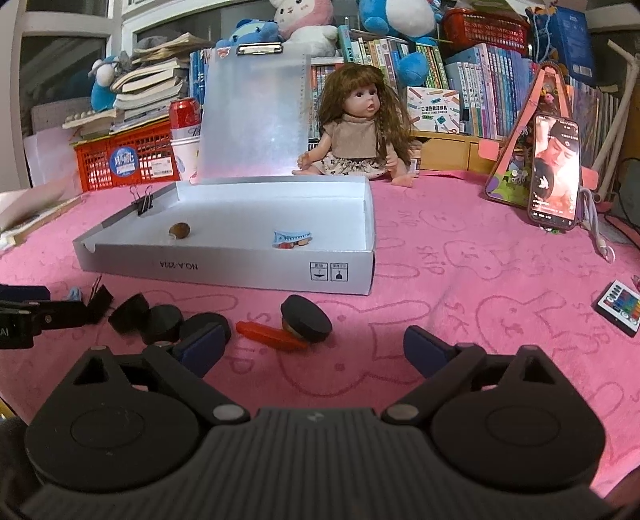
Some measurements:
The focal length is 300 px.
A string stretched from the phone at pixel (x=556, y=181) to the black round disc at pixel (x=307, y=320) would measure 398mm.
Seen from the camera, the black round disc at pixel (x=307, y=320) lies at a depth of 170mm.
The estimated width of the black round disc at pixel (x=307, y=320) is 33mm.
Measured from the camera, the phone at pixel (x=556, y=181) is 310mm away.
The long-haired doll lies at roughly 505mm from the camera.
